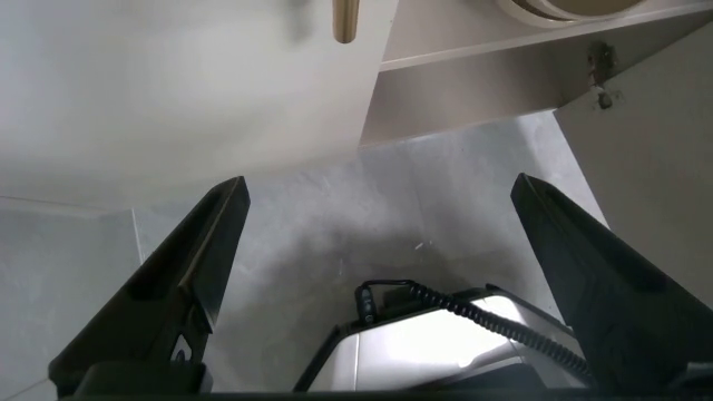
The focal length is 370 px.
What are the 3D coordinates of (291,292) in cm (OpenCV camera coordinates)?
(-13.1, 17.2, 72.8)

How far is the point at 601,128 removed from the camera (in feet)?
1.937

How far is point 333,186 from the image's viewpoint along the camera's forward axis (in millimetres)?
750

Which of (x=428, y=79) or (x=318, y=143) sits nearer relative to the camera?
(x=318, y=143)

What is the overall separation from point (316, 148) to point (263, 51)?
0.277 meters

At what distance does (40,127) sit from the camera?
10.48 inches

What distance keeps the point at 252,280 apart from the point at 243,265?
0.034 m

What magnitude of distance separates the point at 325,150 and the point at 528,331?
383mm

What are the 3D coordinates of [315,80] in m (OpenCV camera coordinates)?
(-0.033, -0.103, 0.297)

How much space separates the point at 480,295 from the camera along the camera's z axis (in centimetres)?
50.5

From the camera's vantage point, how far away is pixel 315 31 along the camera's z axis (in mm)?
227

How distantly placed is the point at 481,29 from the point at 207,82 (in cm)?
25.3

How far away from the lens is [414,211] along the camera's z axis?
76.1cm

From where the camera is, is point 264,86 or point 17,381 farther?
point 17,381

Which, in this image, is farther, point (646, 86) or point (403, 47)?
point (646, 86)

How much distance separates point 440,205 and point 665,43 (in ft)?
1.409

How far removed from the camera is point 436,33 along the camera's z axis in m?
0.337

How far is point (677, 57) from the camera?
0.441 m

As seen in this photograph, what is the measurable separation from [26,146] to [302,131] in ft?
0.812

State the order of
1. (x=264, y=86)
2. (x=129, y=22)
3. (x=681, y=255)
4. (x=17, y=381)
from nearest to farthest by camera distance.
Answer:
1. (x=129, y=22)
2. (x=264, y=86)
3. (x=17, y=381)
4. (x=681, y=255)

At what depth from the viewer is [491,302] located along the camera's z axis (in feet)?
1.640

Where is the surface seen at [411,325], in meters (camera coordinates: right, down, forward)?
(0.073, 0.159, 0.483)

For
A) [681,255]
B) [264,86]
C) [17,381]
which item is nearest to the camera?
[264,86]
